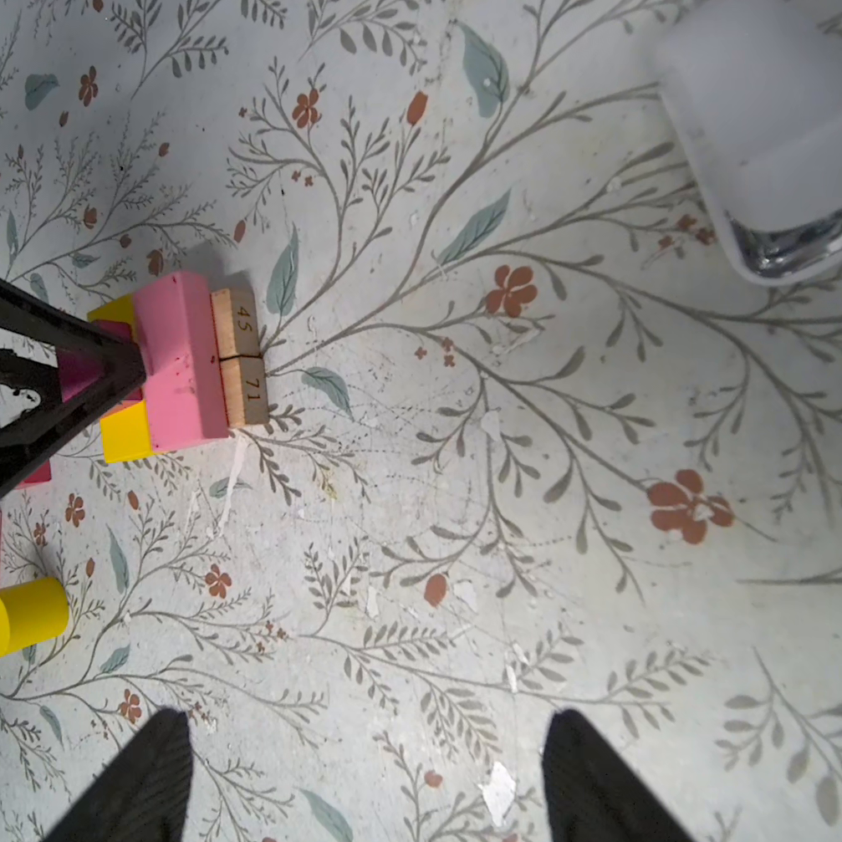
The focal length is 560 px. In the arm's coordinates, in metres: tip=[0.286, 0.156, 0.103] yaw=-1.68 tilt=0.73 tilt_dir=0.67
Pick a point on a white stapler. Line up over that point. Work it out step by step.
White stapler: pixel (769, 148)
Going straight down, the gripper lands at: (522, 599)
Error right in the picture ≈ 0.061 m
Error up in the picture ≈ 0.096 m
Picture right, in the arm's axes = (cos(yaw), sin(yaw)) = (cos(-1.68), sin(-1.68)) = (-0.109, -0.994)
Picture up, in the arm's axes = (-sin(yaw), cos(yaw)) = (0.994, -0.109)
Move = error right · picture right + error up · picture up = 0.061 · (-0.109, -0.994) + 0.096 · (0.994, -0.109) = (0.089, -0.071) m
Goal = tip + move = (0.286, 0.156) + (0.089, -0.071) = (0.375, 0.085) m
Length of the move = √(0.089² + (-0.071)²) = 0.114 m
Lined up to begin with (within 0.02 m)? 0.114 ≥ 0.02, so no
